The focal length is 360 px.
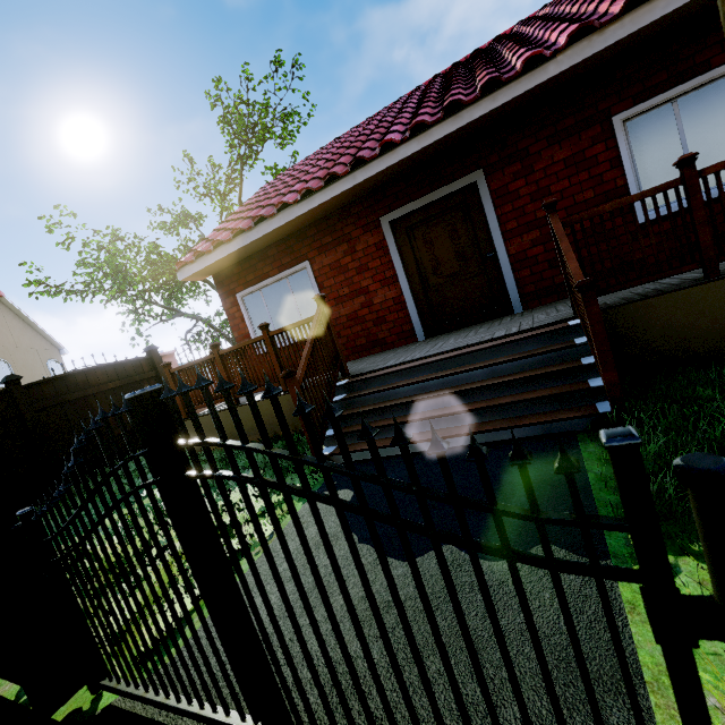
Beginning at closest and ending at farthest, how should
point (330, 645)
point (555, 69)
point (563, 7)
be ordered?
point (330, 645) → point (555, 69) → point (563, 7)

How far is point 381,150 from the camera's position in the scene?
5.71 m

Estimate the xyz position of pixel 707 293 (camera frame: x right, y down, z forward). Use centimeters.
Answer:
(306, -61, 321)

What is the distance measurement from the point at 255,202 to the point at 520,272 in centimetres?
611

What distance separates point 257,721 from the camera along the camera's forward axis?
4.76 feet

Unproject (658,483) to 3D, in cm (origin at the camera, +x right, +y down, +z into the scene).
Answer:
(171, 70, 209)

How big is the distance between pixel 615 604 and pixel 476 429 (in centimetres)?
187

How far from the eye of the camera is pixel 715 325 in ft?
10.6

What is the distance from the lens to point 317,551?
8.48 feet

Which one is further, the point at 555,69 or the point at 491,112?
the point at 491,112

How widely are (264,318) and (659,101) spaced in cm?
705

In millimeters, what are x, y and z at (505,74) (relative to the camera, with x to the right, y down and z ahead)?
(1924, -3871, 4867)

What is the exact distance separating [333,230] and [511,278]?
322 cm

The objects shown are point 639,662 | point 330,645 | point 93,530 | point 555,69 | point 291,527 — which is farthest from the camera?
point 555,69

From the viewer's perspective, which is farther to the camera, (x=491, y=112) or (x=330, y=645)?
(x=491, y=112)

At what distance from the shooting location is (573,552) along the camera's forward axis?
1.83 m

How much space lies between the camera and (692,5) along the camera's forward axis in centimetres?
388

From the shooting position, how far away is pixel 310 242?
6.91 metres

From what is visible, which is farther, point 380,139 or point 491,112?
point 380,139

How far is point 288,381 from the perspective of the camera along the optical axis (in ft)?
12.9

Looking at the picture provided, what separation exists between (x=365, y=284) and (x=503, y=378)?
3.72 meters

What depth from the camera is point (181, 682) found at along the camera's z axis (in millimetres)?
1627

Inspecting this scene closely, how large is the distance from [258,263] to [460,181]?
419 centimetres
